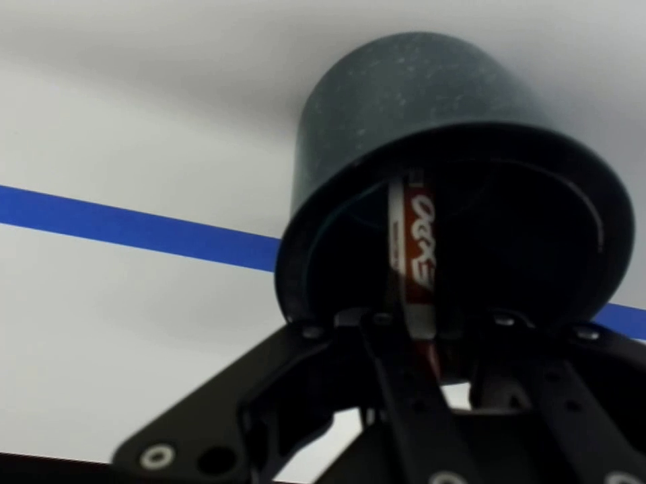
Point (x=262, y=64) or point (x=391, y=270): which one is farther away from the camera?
point (x=262, y=64)
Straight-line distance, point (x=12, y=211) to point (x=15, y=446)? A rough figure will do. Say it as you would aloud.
nine inches
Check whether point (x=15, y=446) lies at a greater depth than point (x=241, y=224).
yep
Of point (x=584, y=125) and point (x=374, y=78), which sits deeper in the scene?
point (x=584, y=125)
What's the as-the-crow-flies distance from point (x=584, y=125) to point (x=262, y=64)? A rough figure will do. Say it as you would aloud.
six inches
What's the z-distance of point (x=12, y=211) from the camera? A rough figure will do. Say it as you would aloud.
nine inches
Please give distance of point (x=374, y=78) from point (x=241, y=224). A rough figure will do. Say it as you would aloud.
five inches
